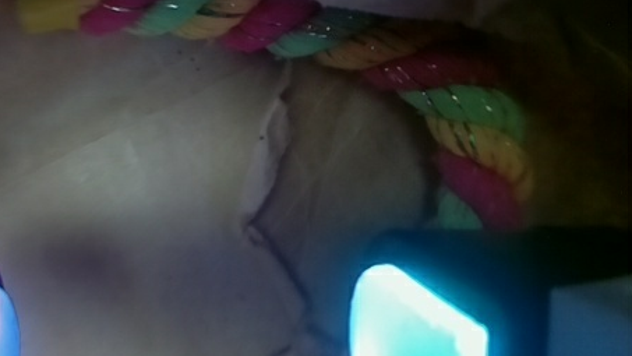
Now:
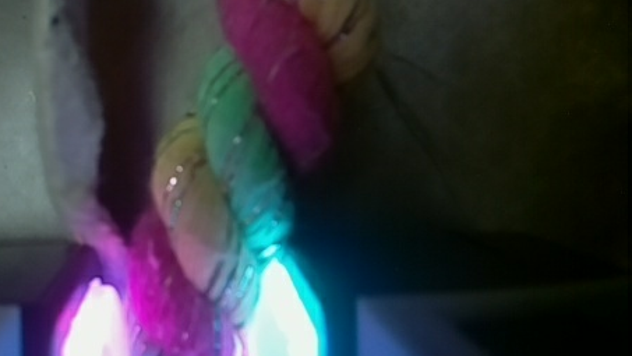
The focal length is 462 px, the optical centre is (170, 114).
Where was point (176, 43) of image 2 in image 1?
[382, 173]
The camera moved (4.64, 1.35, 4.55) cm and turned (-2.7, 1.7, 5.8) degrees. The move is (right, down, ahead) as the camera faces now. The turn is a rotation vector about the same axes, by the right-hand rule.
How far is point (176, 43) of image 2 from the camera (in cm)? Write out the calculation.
In image 1: (382, 173)
Lens distortion: small
Corrected for the turn = (382, 173) rotated by (2.7, -1.7, -5.8) degrees = (369, 130)
Parallax in x = 369 − 176 = 193 px
Pixels from centre = 369 − 170 = 199 px
Depth = (focal length × move right − pixels from centre × move ahead) ÷ parallax = (462 × 4.64 − 199 × 4.55) ÷ 193 = (2143.68 − 905.45) ÷ 193 = 1238.23 ÷ 193 = 6.4 cm
